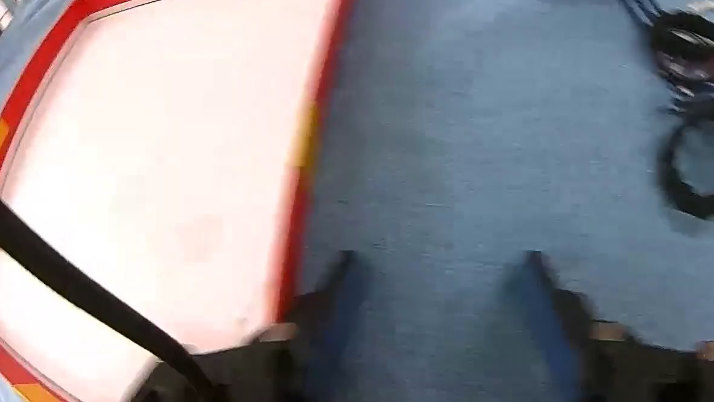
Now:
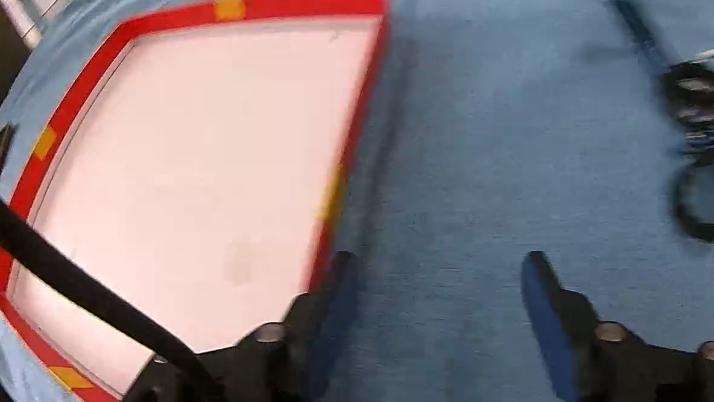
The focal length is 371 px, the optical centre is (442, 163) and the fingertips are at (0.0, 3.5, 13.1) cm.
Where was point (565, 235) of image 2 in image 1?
[549, 204]
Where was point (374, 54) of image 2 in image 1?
[341, 5]
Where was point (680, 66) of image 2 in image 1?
[670, 14]
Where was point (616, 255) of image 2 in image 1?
[605, 228]
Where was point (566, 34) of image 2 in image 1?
out of view
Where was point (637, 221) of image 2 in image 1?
[626, 189]
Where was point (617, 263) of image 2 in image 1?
[606, 237]
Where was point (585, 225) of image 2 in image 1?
[569, 192]
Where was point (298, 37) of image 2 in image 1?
out of view
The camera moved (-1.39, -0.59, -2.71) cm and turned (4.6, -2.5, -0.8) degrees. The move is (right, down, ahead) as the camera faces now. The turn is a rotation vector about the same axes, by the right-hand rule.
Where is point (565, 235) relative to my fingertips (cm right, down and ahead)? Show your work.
In image 1: (549, 204)
Lens distortion: small
Corrected for the turn = (549, 204) rotated by (-4.6, 2.5, 0.8) degrees = (567, 237)
Shift in x = 567 - 565 = 2 px, too small to triangulate
Depth ≈ 16.3 cm
Right of the camera ≈ 5.7 cm
Down from the camera ≈ 3.3 cm
From the fingertips = (right, down, depth) - fingertips = (5.7, 3.3, 16.3) - (0.0, 3.5, 13.1) = (5.7, -0.2, 3.2) cm
Would the fingertips close on that exact spot? no
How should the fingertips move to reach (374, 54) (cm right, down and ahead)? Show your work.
In image 1: (341, 5)
Lens distortion: too large to triangulate
Depth ≈ 20.0 cm
Right of the camera ≈ -3.8 cm
Down from the camera ≈ -6.1 cm
From the fingertips = (right, down, depth) - fingertips = (-3.8, -6.1, 20.0) - (0.0, 3.5, 13.1) = (-3.8, -9.6, 6.9) cm
Would the fingertips close on that exact spot? no
